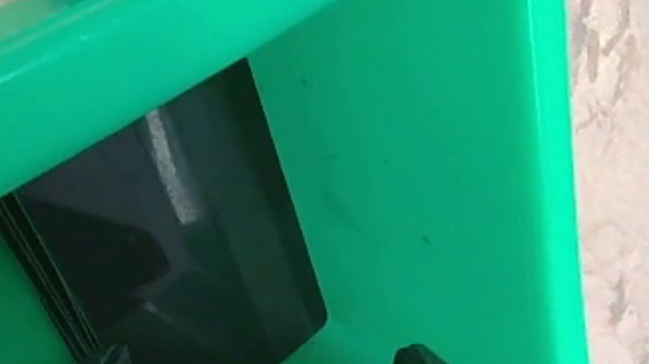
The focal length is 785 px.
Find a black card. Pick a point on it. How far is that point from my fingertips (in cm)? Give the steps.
Where the fingertips would meet: pixel (261, 358), depth ≈ 15.0 cm
Black card: pixel (185, 265), depth ≈ 17.0 cm
Ahead = object depth - fingertip depth = 17.0 - 15.0 = 2.0 cm
Right of the fingertips ≈ -1.7 cm
Down from the fingertips ≈ -1.8 cm
Straight-line distance = √(ahead² + right² + down²) = √(2.0² + (-1.7)² + (-1.8)²) = 3.2 cm
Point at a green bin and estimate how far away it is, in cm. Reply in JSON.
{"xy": [455, 86], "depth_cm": 12.3}
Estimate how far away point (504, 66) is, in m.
0.114
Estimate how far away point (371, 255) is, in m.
0.168
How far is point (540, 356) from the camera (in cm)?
14.5
